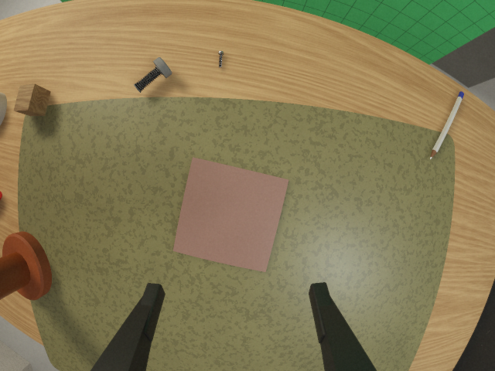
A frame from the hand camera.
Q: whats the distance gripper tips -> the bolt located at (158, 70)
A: I estimate 20.4cm.
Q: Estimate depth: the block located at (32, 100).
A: It's 18.4cm away.
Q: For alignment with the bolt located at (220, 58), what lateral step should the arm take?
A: Close to 2.0cm to the left.
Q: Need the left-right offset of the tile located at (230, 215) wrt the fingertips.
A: That's 0.9cm to the left.
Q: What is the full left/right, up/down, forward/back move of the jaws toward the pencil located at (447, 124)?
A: Should be 26.3cm to the right, 7.1cm up and 15.6cm forward.
